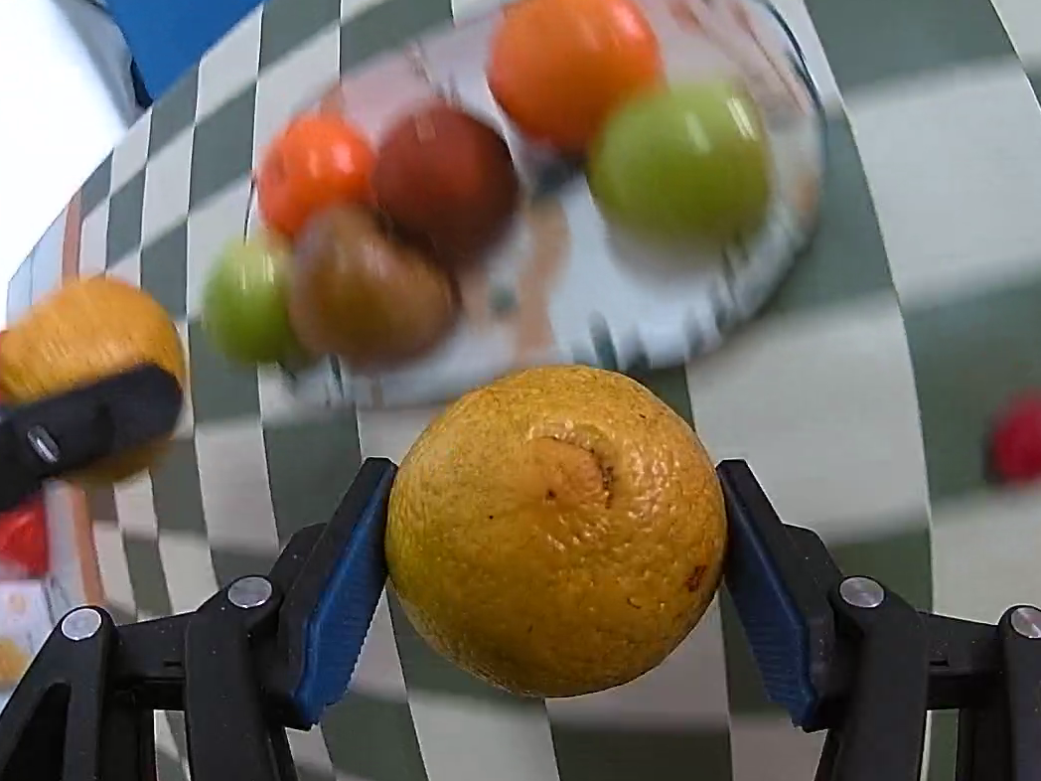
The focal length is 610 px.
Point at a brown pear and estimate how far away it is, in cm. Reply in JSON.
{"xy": [367, 298], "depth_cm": 20.8}
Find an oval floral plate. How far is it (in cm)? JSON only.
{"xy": [570, 289], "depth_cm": 23.1}
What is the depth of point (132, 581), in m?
0.39
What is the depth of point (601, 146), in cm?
18.8
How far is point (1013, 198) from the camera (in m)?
0.17
